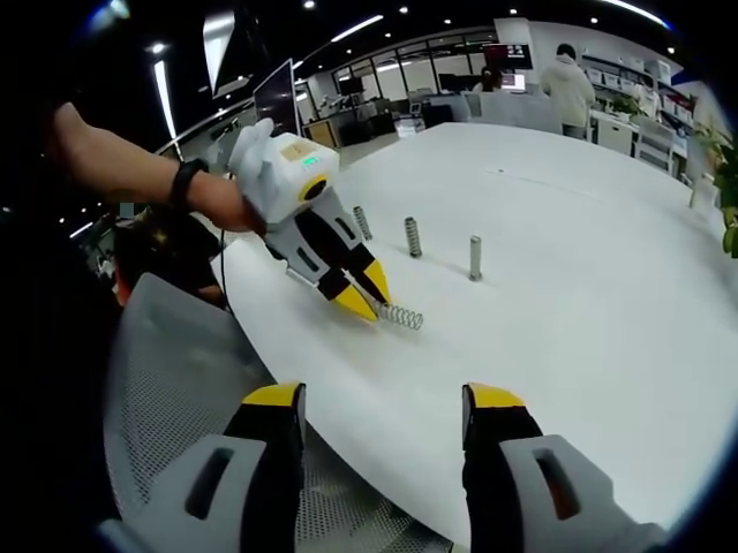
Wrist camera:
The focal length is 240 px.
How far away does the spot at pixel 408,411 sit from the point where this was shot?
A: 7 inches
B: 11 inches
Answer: A
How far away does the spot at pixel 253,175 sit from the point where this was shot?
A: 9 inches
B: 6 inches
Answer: B
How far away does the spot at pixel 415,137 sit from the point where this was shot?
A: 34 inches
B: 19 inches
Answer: A
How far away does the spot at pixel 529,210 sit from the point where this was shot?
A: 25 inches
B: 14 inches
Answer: B
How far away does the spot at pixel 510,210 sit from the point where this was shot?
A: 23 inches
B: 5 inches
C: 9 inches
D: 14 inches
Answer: D
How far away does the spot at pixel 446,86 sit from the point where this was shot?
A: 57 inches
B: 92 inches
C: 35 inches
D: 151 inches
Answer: D
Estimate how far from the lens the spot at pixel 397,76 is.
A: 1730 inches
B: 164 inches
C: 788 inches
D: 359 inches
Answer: B
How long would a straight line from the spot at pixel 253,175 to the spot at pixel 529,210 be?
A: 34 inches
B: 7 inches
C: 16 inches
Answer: C
